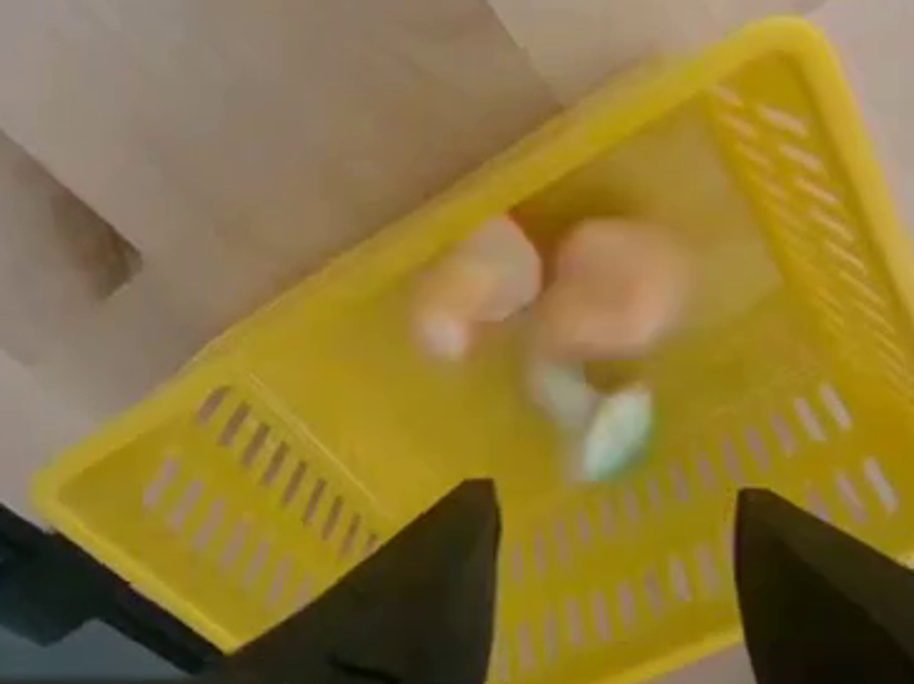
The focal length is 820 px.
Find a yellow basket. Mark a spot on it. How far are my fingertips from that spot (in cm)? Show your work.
Where the fingertips would meet: at (630, 514), depth ≈ 10.9 cm
Yellow basket: at (311, 432), depth ≈ 20.2 cm
Ahead = object depth − fingertip depth = 20.2 − 10.9 = 9.3 cm
Right of the fingertips ≈ -7.0 cm
Down from the fingertips ≈ -0.5 cm
Distance = √(ahead² + right² + down²) = √(9.3² + (-7.0)² + (-0.5)²) = 11.7 cm
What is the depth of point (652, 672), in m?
0.17
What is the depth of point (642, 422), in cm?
19.0
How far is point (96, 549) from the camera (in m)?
0.15
